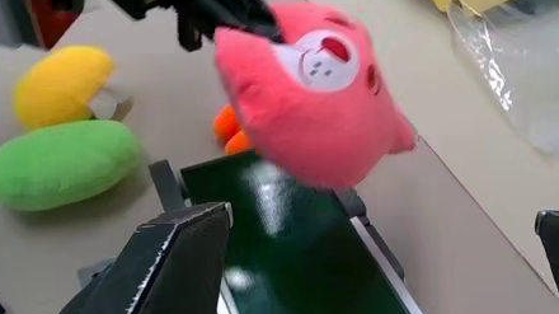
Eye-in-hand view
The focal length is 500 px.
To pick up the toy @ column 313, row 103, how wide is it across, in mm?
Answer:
71 millimeters
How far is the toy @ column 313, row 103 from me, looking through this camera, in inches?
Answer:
8.9 inches
